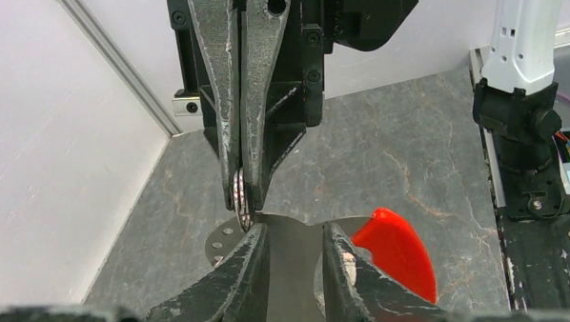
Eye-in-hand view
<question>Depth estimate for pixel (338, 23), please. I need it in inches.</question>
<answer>Close to 10.8in.</answer>
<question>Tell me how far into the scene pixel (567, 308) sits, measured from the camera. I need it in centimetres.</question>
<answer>Around 41.7cm.</answer>
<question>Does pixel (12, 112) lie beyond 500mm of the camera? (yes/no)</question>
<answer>Yes</answer>
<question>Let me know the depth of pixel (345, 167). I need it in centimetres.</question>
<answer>Maybe 71.3cm.</answer>
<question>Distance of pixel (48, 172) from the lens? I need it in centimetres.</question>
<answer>About 77.3cm from the camera.</answer>
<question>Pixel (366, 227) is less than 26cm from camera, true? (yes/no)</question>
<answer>Yes</answer>
